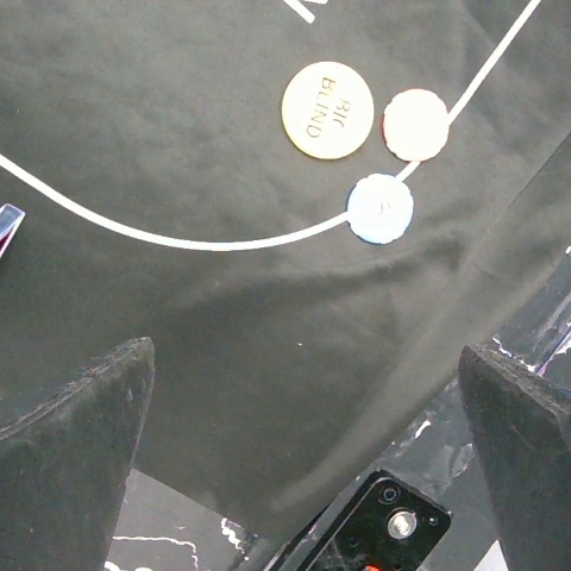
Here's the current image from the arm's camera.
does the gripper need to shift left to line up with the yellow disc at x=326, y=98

nope

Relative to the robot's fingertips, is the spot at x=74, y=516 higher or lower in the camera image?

The spot at x=74, y=516 is lower in the camera image.

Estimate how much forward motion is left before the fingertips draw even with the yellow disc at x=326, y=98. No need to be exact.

I'd say 7in.

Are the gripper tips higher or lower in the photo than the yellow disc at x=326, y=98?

The gripper tips are lower in the photo.

